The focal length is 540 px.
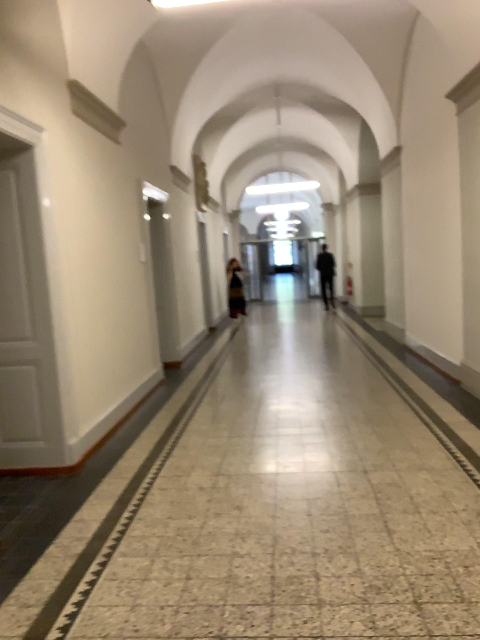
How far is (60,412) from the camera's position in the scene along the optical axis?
3938mm

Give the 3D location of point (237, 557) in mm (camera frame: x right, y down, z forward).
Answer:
(-17, 1174, 2635)

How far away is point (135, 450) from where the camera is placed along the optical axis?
14.0ft

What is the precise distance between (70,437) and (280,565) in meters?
2.10

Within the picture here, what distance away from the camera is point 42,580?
256 cm

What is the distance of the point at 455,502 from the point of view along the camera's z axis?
3088 mm

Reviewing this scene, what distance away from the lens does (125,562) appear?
2.66m

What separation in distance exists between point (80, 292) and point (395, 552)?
3.08 meters

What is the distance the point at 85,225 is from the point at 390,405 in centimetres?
318

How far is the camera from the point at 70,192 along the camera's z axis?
171 inches

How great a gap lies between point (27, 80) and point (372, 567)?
3.68 metres

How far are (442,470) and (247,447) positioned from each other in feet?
4.68

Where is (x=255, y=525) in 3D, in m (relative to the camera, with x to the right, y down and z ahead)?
(0.08, 1.13, 2.94)

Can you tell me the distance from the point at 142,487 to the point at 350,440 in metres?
1.64

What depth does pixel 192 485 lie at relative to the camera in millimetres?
3527

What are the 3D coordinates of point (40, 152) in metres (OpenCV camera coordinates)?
(-1.40, -1.15, 3.74)

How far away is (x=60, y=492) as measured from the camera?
357 cm

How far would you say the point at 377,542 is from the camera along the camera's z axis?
2.70 m
